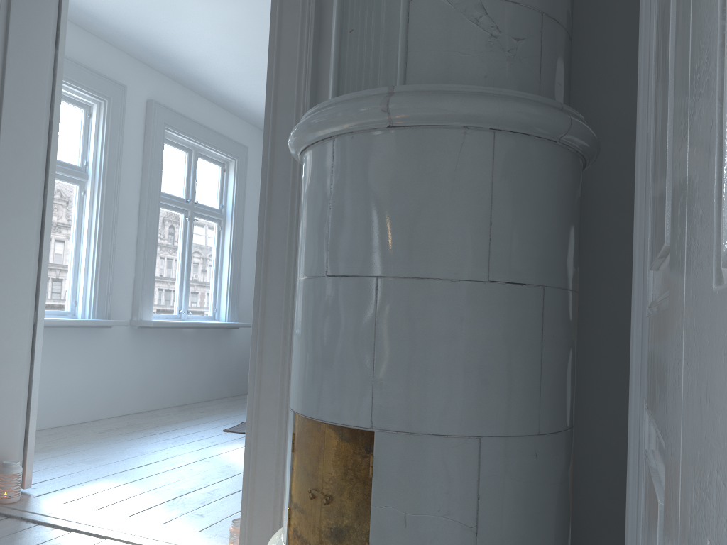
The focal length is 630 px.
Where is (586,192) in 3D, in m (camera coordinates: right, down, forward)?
(0.63, -0.26, 1.77)

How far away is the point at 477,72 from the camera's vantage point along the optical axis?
1.35 meters

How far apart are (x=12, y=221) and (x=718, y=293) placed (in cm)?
296

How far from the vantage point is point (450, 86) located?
128cm

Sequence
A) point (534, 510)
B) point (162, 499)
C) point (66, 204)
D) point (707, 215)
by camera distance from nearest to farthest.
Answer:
point (707, 215)
point (534, 510)
point (162, 499)
point (66, 204)

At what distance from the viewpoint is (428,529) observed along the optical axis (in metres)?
1.25

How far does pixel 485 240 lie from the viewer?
128cm

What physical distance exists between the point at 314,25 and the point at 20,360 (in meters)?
1.92

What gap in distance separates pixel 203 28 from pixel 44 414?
2864 millimetres

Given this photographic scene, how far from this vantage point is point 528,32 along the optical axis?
1391 millimetres

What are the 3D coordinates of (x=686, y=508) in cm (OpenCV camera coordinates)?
(18, 13, 36)

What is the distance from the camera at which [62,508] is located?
260 cm

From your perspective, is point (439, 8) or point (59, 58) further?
point (59, 58)

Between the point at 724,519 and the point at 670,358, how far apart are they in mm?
265

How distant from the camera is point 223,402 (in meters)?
5.95

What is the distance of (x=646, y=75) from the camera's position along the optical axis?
1022 mm

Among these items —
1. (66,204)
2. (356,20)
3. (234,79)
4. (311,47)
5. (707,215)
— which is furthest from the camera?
(234,79)

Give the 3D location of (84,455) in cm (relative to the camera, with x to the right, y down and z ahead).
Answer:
(-158, 97, 357)

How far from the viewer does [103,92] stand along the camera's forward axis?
4.58 meters

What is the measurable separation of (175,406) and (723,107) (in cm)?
565

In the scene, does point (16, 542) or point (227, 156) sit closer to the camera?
point (16, 542)

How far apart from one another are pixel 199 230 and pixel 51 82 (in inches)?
120

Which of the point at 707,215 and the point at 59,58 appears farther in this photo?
the point at 59,58
